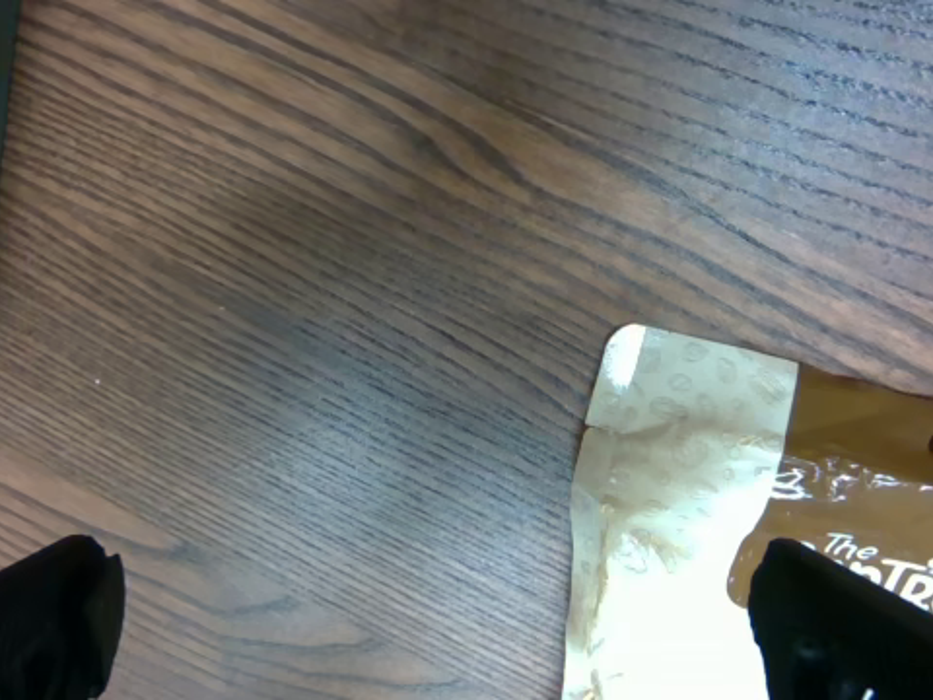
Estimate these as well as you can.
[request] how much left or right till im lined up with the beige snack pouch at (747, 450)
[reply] 0.084 m right
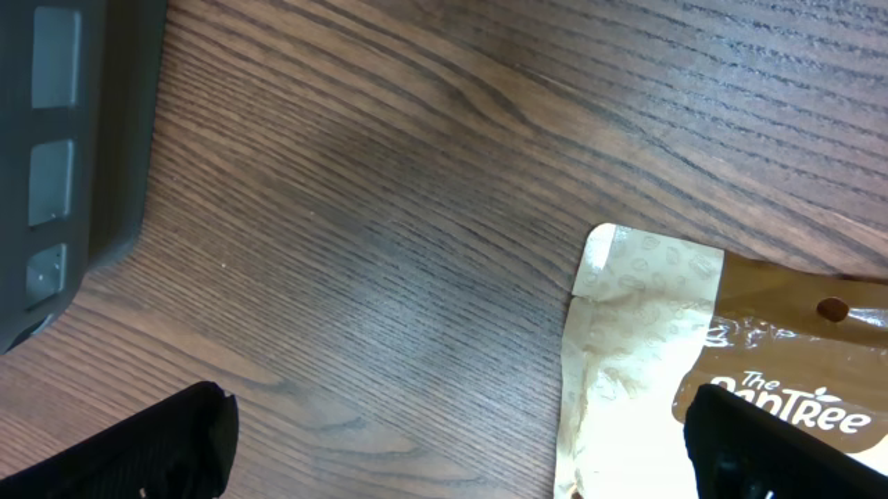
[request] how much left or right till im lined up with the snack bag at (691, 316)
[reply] 0.086 m right
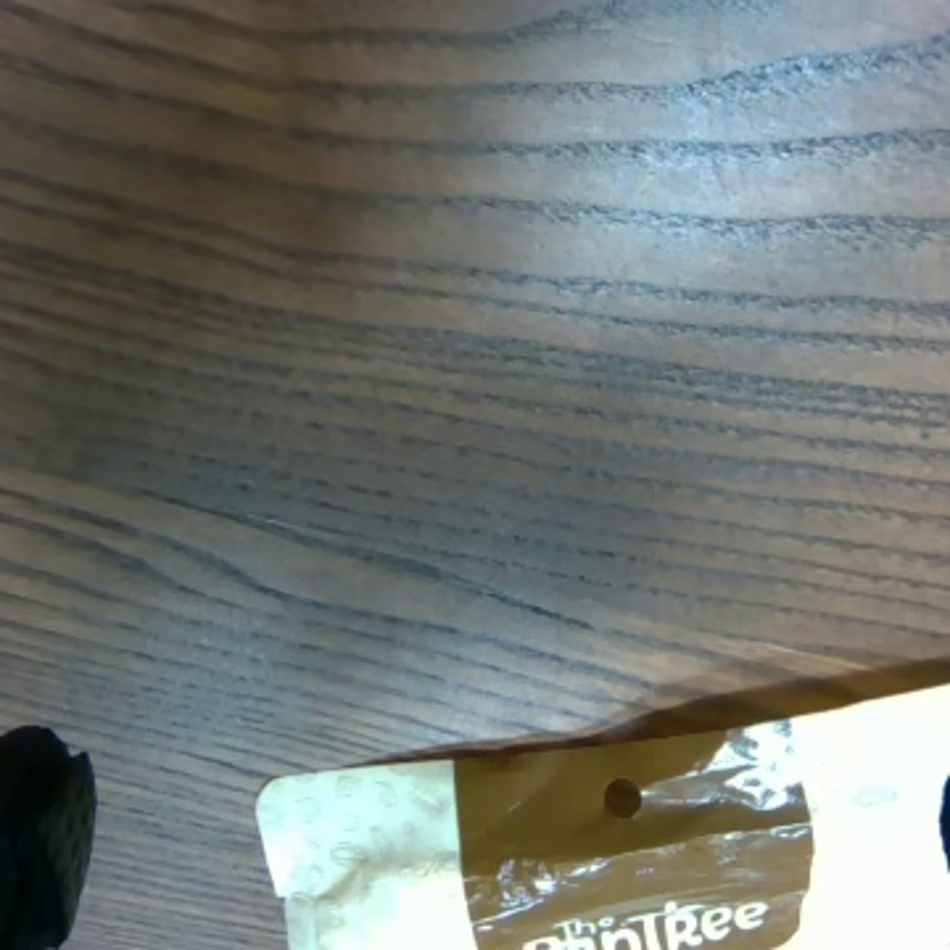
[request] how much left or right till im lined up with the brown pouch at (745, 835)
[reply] 0.052 m right
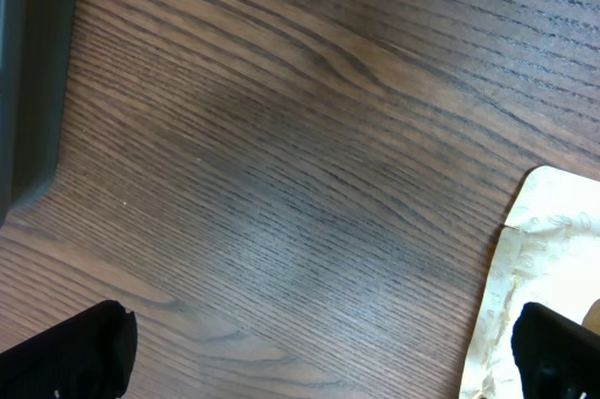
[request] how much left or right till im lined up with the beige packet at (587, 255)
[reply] 0.109 m right
